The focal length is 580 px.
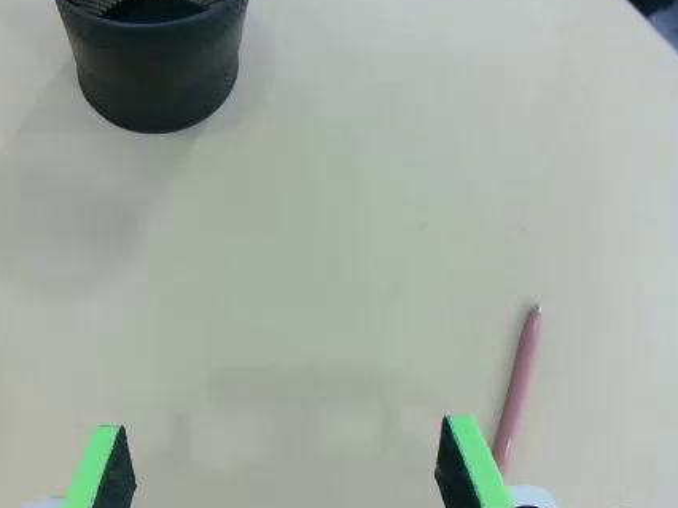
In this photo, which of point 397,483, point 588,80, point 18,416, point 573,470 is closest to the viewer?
point 18,416

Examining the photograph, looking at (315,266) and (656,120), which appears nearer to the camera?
(315,266)

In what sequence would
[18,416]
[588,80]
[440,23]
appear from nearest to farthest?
[18,416]
[440,23]
[588,80]

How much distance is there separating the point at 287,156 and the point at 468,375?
0.468 ft

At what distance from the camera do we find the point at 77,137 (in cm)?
25.6

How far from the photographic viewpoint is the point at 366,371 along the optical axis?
0.273 metres

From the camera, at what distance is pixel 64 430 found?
0.232 meters

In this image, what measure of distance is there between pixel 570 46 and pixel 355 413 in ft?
0.880

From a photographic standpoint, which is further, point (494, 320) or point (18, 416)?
point (494, 320)

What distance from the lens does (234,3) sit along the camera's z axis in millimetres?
189

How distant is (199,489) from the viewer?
243 mm

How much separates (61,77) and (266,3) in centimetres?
11.6

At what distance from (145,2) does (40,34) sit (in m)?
0.060

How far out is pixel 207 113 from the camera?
0.884ft

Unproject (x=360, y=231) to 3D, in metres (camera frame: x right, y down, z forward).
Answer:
(0.011, -0.011, 0.284)

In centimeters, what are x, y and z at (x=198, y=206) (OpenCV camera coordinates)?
(-6.6, -2.3, 26.6)

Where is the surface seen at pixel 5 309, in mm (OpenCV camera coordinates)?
(-152, 25, 234)

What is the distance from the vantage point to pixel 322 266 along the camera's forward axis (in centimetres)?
27.6

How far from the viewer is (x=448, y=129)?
1.011 feet

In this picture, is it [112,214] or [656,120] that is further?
[656,120]

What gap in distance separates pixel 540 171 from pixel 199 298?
0.202 meters

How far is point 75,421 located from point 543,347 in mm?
241

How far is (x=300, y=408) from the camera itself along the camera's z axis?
0.262m
